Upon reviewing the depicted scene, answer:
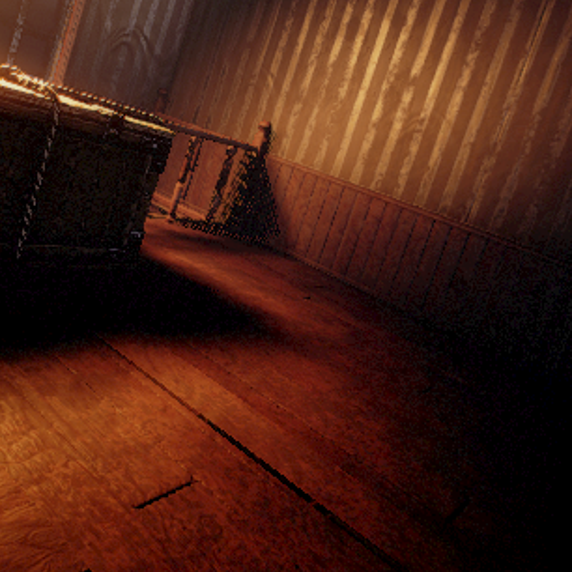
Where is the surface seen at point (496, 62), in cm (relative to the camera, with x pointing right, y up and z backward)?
(171, 182, -469)

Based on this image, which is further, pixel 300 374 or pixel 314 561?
pixel 300 374

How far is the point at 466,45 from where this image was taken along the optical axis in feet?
15.8

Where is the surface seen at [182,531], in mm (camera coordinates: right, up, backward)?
(-278, -644, -1700)

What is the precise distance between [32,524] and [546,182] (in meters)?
4.19

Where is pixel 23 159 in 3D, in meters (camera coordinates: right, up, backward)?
(-1.30, 0.63, -2.88)

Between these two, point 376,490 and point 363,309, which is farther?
point 363,309

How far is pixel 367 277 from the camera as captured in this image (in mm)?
5362

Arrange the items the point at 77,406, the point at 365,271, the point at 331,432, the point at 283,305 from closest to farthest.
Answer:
1. the point at 77,406
2. the point at 331,432
3. the point at 283,305
4. the point at 365,271

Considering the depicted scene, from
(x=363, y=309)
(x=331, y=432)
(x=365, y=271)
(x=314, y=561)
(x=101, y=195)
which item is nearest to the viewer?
(x=314, y=561)

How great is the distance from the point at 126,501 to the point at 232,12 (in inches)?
228

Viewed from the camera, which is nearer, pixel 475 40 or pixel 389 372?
pixel 389 372

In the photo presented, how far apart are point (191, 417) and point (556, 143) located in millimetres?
3606

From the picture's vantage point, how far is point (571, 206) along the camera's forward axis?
443cm

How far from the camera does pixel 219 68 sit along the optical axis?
6.38 m

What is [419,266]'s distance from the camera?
16.7ft

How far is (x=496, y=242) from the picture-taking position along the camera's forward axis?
4713mm

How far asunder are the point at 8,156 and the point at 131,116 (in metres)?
0.85

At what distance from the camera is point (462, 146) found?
487 cm

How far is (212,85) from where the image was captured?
6.44m

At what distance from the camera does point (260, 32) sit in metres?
6.05

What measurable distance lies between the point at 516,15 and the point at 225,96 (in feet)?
10.1

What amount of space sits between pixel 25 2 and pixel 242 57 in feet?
7.17
